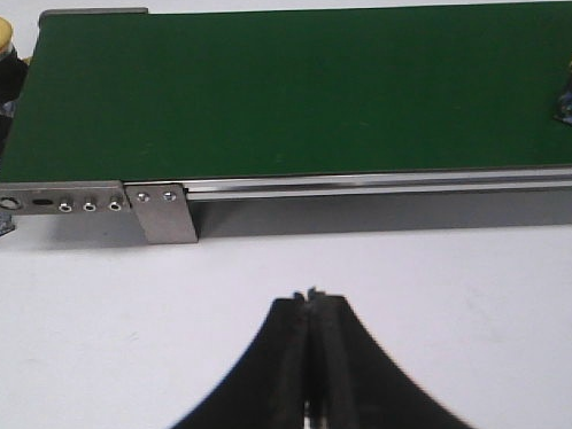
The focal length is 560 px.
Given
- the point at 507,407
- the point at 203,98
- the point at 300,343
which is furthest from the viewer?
the point at 203,98

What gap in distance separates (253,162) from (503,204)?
189mm

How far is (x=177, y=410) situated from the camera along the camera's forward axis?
333 mm

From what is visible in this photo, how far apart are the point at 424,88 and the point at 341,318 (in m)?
0.294

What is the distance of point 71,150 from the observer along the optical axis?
1.132 feet

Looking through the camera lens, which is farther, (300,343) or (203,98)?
(203,98)

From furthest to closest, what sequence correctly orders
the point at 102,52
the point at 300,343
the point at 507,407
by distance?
the point at 102,52
the point at 507,407
the point at 300,343

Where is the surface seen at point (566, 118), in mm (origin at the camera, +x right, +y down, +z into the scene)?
(176, -60, 348)

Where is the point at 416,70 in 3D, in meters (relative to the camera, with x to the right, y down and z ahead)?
(0.088, -0.098, 0.378)

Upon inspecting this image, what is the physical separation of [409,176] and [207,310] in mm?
153

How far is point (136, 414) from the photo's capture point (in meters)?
0.332

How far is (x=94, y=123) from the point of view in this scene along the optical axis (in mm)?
357

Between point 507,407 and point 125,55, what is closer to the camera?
point 507,407

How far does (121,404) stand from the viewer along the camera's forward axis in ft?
1.097

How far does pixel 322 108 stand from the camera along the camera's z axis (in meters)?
0.361

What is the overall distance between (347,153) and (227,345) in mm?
140

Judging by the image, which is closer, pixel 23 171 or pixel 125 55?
pixel 23 171

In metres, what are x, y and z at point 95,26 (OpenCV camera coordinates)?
(-0.134, -0.133, 0.405)

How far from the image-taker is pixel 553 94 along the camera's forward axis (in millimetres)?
363

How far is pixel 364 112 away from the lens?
358mm

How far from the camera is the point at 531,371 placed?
0.339 m

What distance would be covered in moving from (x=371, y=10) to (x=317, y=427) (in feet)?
1.208

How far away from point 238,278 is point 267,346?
11.05 inches
